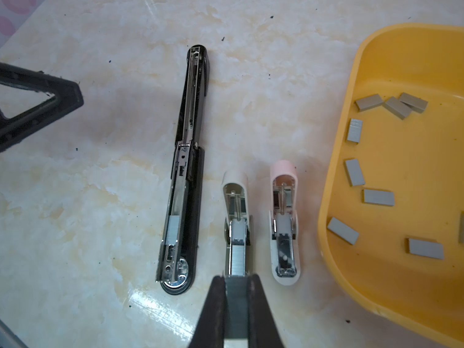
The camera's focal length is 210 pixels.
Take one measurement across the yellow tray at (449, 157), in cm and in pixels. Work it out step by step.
Actual size ≈ 24.2 cm
Edge pixels: (424, 24), (424, 335)
Apparent size = 335 − 24 = 311 px
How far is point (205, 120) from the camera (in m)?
0.28
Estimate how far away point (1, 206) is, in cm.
28.1
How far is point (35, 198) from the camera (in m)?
0.28
